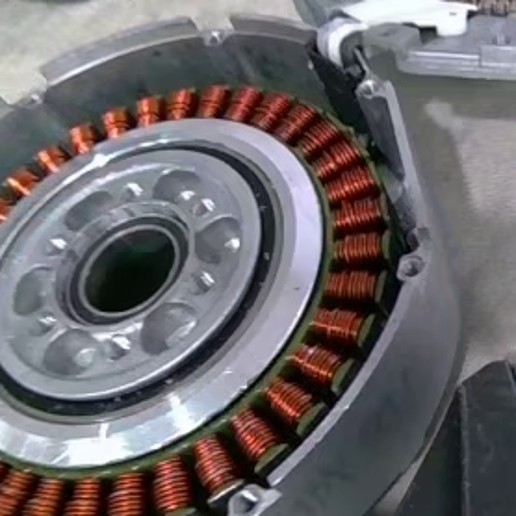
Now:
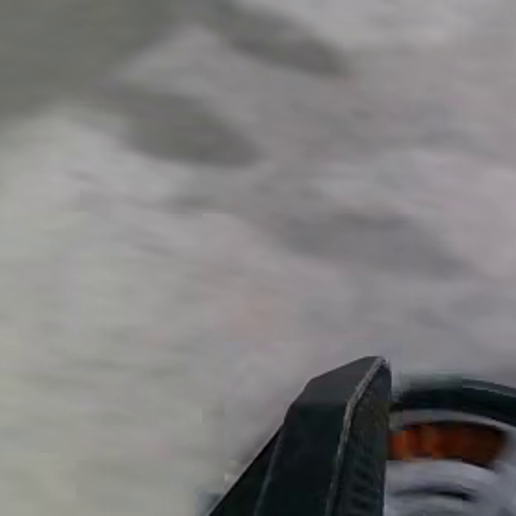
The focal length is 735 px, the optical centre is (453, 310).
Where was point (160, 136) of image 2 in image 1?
out of view
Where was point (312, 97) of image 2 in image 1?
out of view
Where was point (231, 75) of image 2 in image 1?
out of view
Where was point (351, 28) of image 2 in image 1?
out of view
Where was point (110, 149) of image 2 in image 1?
out of view
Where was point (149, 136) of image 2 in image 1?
out of view
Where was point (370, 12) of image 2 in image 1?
out of view
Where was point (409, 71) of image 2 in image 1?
out of view
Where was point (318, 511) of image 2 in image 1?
on the gripper
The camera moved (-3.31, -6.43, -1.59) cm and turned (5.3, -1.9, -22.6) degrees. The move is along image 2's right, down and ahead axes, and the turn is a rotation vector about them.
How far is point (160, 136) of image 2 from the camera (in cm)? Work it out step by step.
Same point in image 1: out of view, so can't triangulate
Depth by eye ≈ 24.8 cm
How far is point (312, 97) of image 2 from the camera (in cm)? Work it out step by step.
Same point in image 1: out of view, so can't triangulate
Depth by eye ≈ 25.8 cm
